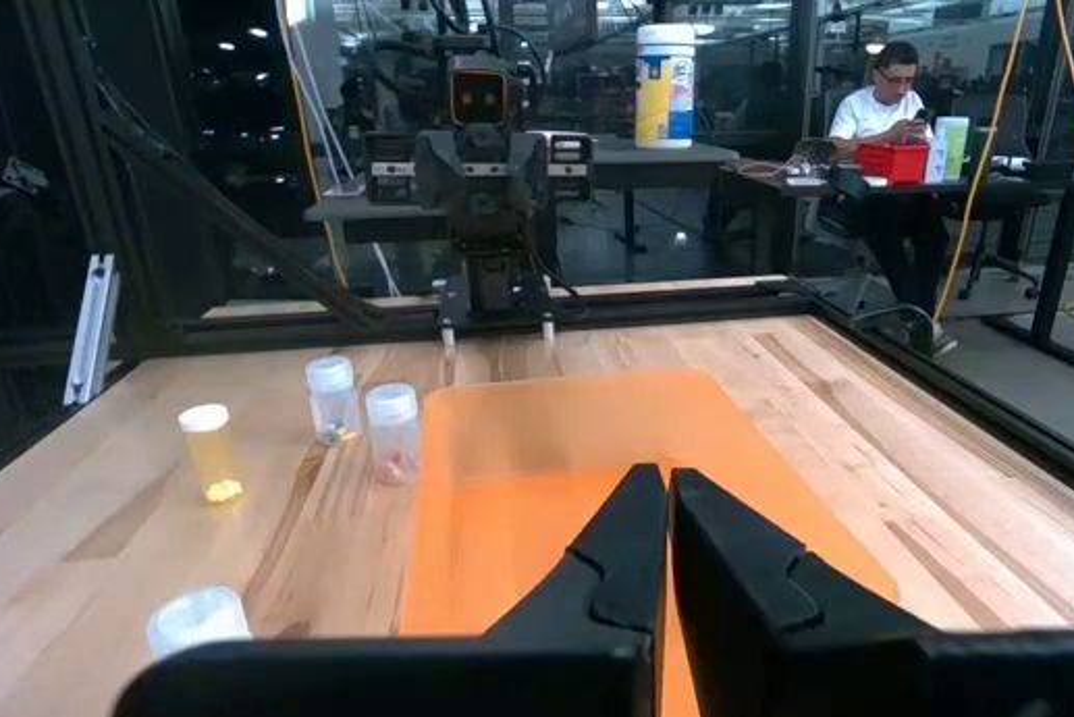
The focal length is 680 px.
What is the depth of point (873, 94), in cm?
277.6
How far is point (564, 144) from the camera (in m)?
0.56
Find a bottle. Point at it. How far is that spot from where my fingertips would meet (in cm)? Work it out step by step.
Where the fingertips would meet: pixel (674, 490), depth ≈ 10.9 cm
Bottle: pixel (337, 418), depth ≈ 51.2 cm
Ahead = object depth − fingertip depth = 51.2 − 10.9 = 40.3 cm
Right of the fingertips ≈ -21.8 cm
Down from the fingertips ≈ 1.4 cm
Distance = √(ahead² + right² + down²) = √(40.3² + (-21.8)² + 1.4²) = 45.8 cm
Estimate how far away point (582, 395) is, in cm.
45.7
